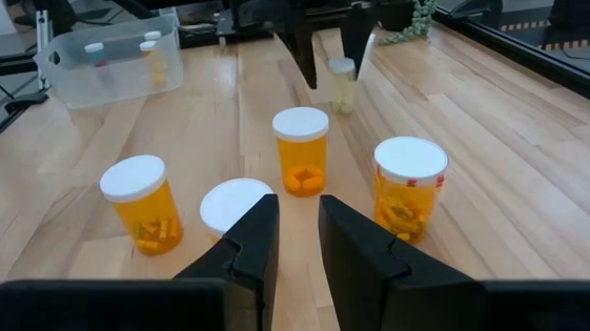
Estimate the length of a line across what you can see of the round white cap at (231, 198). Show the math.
Real span ≈ 4.1 cm
Opposite edges: (204, 223), (255, 179)
Span in the image = sqrt((255 - 204)^2 + (223 - 179)^2) = 67 px
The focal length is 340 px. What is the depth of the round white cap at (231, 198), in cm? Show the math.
Distance from the camera = focal length * real span / span in the image = 340 * 4.1 / 67 = 20.8 cm
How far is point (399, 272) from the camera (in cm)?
6.0
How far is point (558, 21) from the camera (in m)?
3.276
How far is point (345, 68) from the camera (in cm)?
38.0
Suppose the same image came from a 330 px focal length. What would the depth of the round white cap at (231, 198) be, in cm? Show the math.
Distance from the camera = focal length * real span / span in the image = 330 * 4.1 / 67 = 20.2 cm
